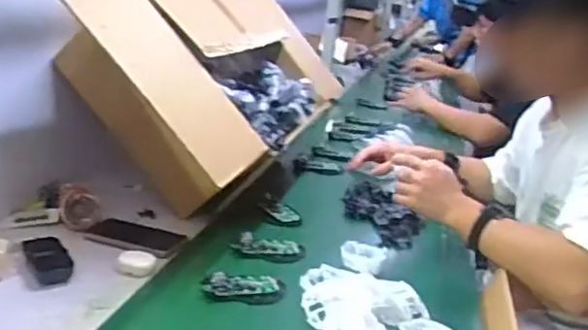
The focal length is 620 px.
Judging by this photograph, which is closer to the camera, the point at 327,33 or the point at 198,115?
the point at 198,115

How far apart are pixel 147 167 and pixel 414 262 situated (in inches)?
20.08

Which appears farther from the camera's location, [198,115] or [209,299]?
[198,115]

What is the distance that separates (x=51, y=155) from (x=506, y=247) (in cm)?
85.4

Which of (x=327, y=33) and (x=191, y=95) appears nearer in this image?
(x=191, y=95)

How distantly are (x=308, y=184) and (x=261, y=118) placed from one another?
267 mm

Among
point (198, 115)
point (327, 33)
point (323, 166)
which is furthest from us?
point (327, 33)

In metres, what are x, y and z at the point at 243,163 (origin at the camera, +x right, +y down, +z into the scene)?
(-0.079, -0.002, 0.965)

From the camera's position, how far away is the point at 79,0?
2.917 ft

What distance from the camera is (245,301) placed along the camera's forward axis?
86.4 cm

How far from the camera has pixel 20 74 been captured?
1.008 metres

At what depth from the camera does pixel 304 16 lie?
8.786 ft

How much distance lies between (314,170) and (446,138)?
0.969m

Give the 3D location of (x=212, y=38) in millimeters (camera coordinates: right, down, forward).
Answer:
(-172, -268, 1316)

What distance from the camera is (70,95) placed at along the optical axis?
46.49 inches

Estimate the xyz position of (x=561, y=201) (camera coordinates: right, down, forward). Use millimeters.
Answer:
(478, 65, 1112)

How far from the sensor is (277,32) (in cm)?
152.5

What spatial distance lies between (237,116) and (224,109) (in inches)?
0.99

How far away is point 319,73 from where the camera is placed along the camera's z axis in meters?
1.749

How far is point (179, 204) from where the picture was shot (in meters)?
1.132

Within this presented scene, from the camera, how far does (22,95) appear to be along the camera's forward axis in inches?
40.97

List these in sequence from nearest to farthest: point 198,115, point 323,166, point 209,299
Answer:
point 209,299
point 198,115
point 323,166
